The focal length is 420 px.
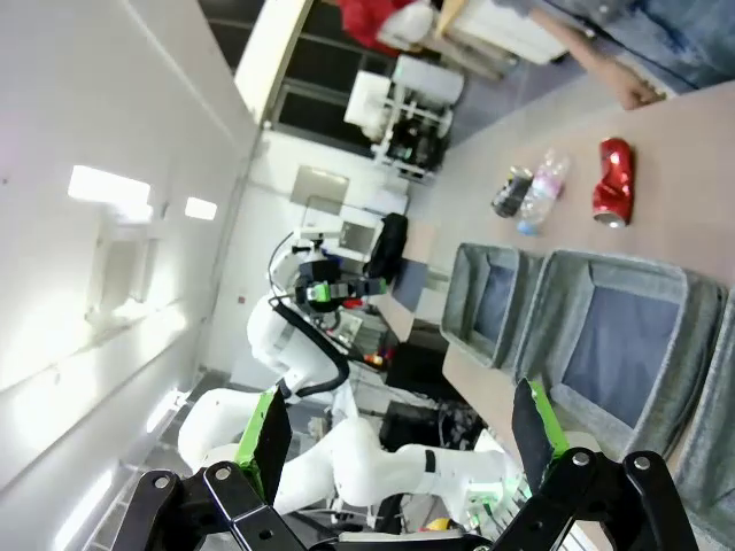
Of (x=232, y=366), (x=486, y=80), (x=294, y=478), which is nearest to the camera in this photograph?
(x=294, y=478)

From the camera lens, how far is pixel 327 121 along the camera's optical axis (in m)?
4.70

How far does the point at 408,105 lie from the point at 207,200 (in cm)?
227.8

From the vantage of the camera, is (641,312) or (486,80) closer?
(641,312)

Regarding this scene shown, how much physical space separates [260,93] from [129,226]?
2.33 metres

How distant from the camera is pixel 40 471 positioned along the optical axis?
1.75 metres

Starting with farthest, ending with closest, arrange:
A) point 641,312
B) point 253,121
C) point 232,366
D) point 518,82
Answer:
point 232,366, point 253,121, point 518,82, point 641,312

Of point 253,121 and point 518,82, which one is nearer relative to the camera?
point 518,82

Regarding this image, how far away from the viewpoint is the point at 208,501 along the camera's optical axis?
0.09 meters

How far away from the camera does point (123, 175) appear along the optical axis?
234.6 cm

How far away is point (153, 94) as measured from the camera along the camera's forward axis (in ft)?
7.90

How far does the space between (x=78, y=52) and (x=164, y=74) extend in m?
0.99

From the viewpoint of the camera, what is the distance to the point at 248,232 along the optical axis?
480.1 cm

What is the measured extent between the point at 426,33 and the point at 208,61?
181.3 centimetres

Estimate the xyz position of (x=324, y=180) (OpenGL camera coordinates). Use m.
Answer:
(-0.471, 1.204, -4.750)

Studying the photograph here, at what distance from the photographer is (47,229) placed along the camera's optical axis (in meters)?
1.70

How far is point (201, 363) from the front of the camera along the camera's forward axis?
483.0cm

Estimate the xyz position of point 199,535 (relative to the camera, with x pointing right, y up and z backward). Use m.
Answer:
(-0.043, -0.065, -0.090)

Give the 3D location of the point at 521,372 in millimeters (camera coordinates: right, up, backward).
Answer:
(237, -132, -601)

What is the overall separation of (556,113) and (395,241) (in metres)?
1.46

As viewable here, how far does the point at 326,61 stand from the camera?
4434mm

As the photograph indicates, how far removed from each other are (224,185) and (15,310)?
3.10 meters

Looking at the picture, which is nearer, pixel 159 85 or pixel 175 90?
pixel 159 85
